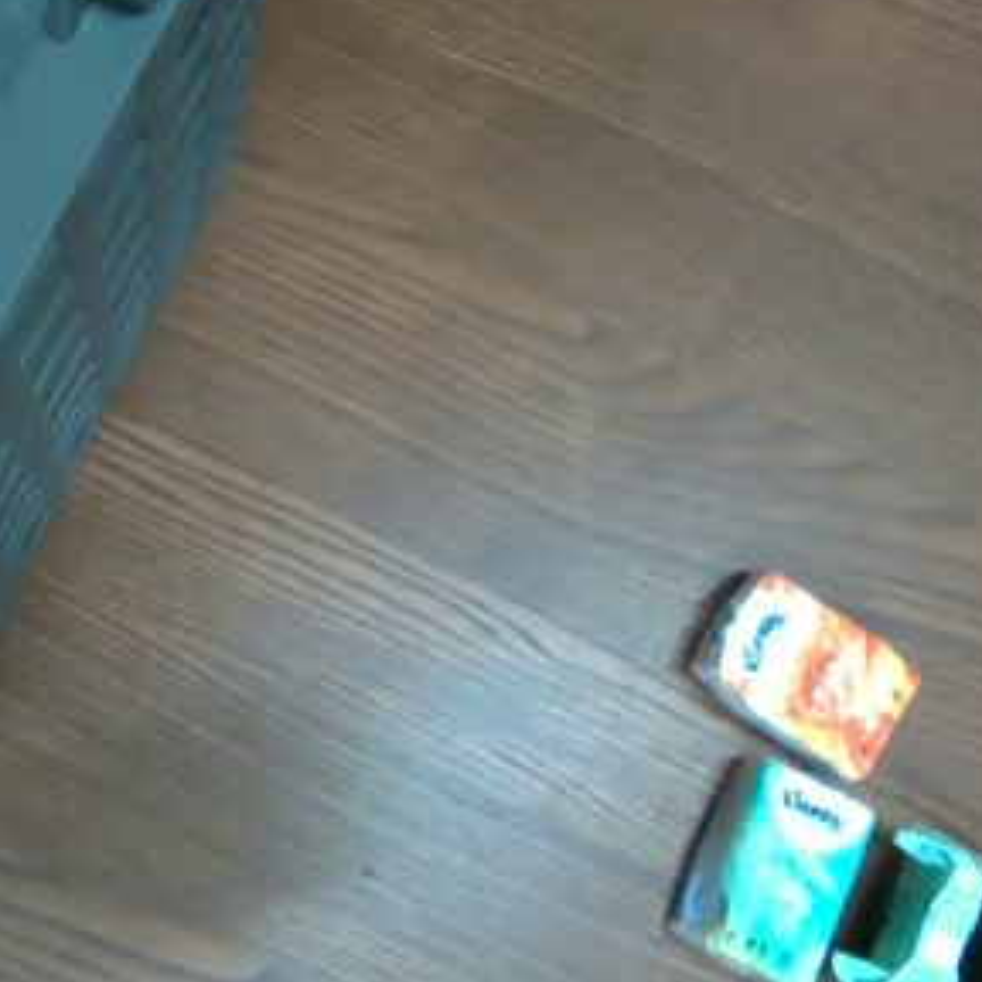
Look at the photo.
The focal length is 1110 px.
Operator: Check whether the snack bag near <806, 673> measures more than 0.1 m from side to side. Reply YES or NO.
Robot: NO
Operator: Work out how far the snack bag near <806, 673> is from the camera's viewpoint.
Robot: 42.2 cm
